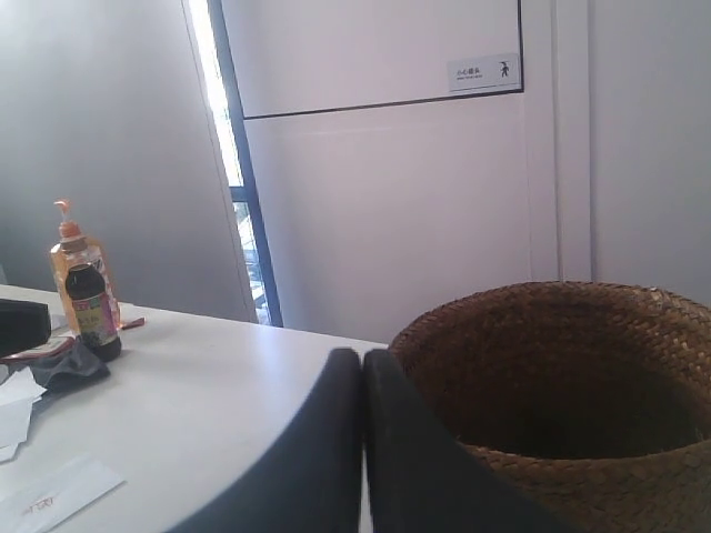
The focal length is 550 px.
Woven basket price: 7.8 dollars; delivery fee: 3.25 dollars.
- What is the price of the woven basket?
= 7.8 dollars
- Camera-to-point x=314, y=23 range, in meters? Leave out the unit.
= 1.291
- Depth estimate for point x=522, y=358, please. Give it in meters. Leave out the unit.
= 0.520
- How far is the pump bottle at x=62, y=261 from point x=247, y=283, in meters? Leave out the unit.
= 0.648
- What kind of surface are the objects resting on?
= A white tabletop
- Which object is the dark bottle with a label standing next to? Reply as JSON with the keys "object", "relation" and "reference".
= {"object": "dark bottle with a label", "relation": "next to", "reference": "pump bottle"}
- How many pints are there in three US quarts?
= There are 6 US pints in three US quarts.
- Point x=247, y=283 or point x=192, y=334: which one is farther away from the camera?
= point x=247, y=283
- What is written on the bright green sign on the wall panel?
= The sign isn't green; it's pale grey or white.
